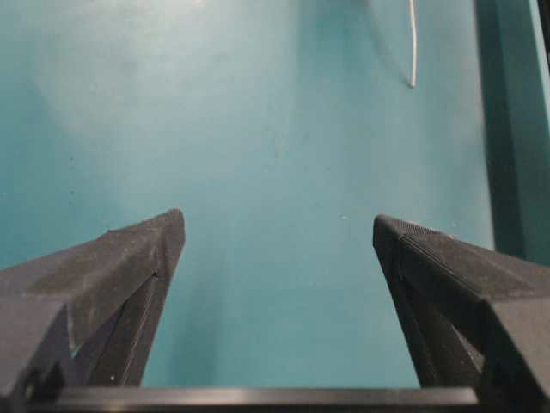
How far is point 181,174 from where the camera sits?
0.829 ft

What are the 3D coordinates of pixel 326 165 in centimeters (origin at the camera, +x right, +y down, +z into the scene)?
(2.9, -1.7, 25.6)

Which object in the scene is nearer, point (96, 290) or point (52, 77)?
point (96, 290)

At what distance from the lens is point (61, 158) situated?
0.254m

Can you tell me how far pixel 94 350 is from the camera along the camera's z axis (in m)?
0.127

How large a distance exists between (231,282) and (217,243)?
1.9 cm

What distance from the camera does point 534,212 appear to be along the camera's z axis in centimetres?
24.9

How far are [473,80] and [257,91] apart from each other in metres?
0.112

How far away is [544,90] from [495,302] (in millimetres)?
222

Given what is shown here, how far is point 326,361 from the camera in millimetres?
218

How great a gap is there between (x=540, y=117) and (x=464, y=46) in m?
0.055

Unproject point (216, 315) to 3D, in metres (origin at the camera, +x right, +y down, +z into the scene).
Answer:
(-0.020, 0.046, 0.224)

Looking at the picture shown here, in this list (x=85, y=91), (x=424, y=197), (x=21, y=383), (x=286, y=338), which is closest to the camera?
(x=21, y=383)

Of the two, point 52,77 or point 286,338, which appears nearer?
point 286,338

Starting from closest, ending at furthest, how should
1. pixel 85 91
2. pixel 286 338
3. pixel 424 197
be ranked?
pixel 286 338, pixel 424 197, pixel 85 91

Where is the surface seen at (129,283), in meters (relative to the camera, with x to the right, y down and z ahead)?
(-0.029, 0.017, 0.117)

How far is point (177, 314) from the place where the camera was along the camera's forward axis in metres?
0.224

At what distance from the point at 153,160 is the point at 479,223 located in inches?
5.98

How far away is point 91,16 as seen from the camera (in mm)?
292

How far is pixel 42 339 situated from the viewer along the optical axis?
8.8cm

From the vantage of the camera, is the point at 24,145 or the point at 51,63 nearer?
the point at 24,145

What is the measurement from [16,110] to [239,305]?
5.74 inches

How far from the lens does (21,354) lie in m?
0.088
